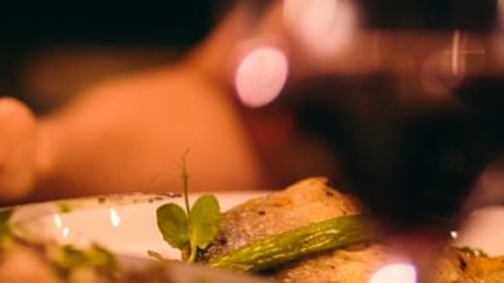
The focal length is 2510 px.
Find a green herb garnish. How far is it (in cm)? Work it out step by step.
Position in the image: (190, 222)
Edges: (184, 259), (186, 162)
Size in pixels = sqrt((186 - 184)^2 + (259 - 162)^2) = 97 px
Physical size ≈ 3.3 cm
Distance from the camera = focal length * physical size / size in pixels = 2510 * 3.3 / 97 = 85.4 cm
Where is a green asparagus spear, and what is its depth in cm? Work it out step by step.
Position in the image: (293, 244)
Edges: (208, 264), (367, 225)
Size in pixels = sqrt((367 - 208)^2 + (264 - 225)^2) = 164 px
Physical size ≈ 5.4 cm
Distance from the camera = focal length * physical size / size in pixels = 2510 * 5.4 / 164 = 82.6 cm
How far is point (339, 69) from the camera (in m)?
0.645
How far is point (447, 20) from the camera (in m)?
0.638
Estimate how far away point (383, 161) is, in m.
0.658
